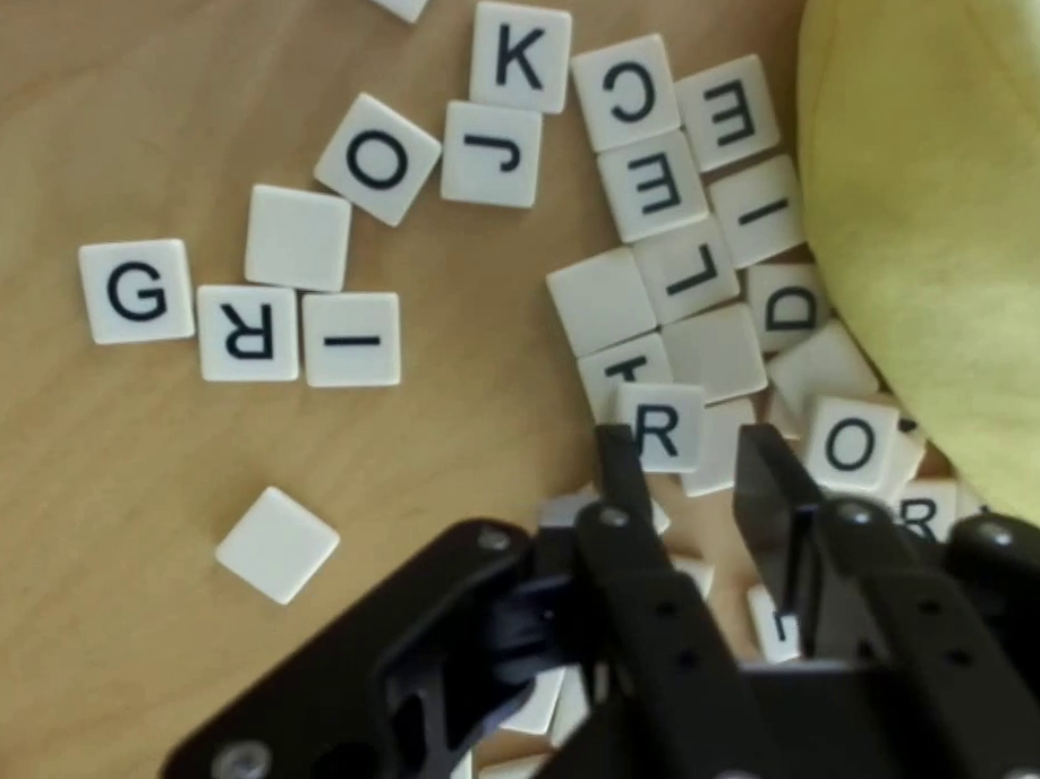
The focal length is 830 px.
Which one is less deep in the scene, the lone blank tile at 279,544 or the banana purse at 944,247?
=> The banana purse
